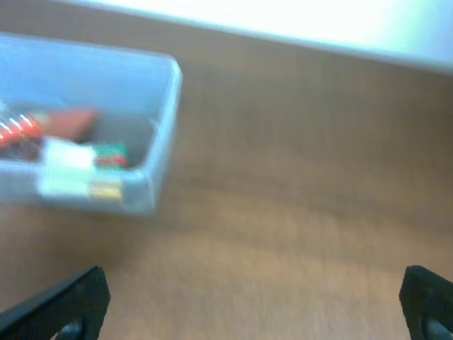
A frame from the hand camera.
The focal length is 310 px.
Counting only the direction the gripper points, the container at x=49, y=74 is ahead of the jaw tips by 0.352 meters.
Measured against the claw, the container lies left.
